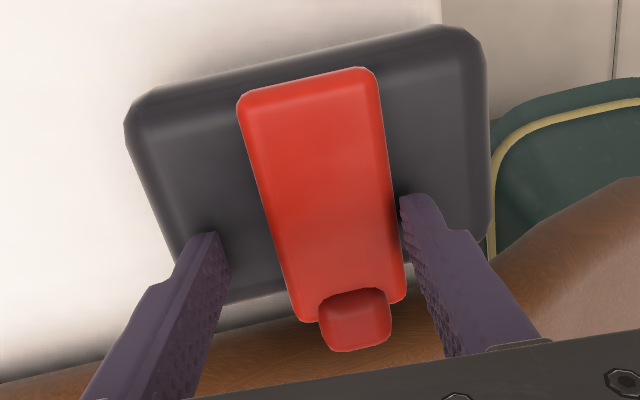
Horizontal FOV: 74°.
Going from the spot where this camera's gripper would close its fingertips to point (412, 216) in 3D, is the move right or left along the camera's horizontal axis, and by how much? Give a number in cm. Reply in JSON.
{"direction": "right", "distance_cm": 3.1}

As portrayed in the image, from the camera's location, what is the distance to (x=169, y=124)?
13.7cm

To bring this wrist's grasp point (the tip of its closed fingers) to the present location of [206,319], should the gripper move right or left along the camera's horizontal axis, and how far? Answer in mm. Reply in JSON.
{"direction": "left", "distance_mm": 30}

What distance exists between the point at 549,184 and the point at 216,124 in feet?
2.30

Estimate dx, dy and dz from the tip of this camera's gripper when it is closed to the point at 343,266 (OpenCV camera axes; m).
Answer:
(0.011, 0.010, 0.000)

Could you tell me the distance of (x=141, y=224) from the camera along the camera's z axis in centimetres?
20.5

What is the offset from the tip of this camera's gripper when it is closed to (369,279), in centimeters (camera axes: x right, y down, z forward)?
(2.1, 1.6, 0.3)

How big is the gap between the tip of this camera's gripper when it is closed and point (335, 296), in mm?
24

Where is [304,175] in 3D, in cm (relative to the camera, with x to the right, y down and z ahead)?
(-0.5, -0.8, 13.7)

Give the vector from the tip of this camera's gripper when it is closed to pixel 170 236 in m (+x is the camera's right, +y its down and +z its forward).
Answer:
(-0.052, 0.000, 0.003)

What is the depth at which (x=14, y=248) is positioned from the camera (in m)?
0.20

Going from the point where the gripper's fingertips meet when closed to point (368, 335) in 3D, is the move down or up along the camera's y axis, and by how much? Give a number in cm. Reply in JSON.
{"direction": "down", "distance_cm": 3.7}

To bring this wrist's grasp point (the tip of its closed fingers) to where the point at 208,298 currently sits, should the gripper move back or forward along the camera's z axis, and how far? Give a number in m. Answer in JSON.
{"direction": "back", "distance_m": 0.023}

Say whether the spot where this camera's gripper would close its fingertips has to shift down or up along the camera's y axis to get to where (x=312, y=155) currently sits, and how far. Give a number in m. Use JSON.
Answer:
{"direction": "up", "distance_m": 0.027}

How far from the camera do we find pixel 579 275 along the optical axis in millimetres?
227

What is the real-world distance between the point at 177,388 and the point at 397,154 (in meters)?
0.10

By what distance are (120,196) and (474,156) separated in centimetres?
15.6

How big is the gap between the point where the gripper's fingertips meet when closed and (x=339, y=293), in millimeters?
24

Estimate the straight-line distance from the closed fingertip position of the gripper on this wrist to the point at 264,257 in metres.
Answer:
0.02

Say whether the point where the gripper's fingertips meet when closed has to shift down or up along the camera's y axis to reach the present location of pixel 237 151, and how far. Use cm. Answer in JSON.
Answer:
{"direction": "up", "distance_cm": 2.9}
